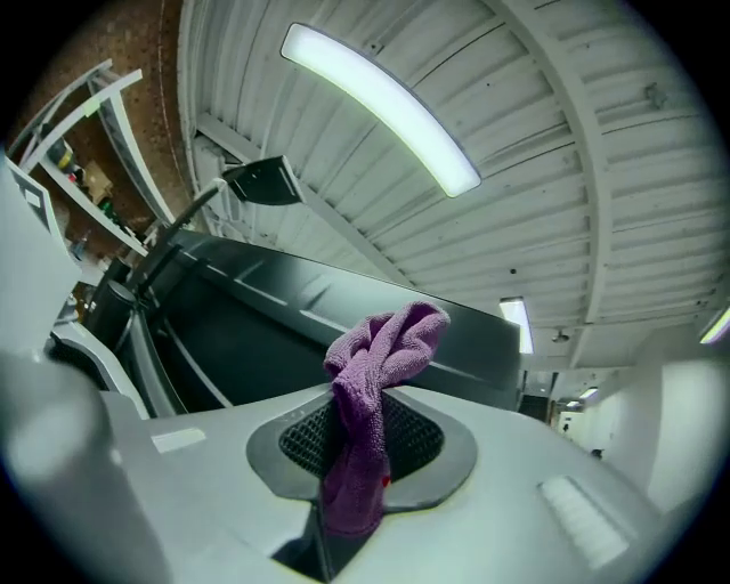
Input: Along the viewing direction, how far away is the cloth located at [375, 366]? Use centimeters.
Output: About 9.8cm from the camera.
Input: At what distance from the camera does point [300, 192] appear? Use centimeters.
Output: Looks like 31.6cm.
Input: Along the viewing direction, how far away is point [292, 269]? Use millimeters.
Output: 269mm.
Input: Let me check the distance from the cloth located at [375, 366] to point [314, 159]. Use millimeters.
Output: Straight line: 1782mm.
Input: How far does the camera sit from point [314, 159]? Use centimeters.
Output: Roughly 127.9cm.
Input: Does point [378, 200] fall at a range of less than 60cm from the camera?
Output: No.
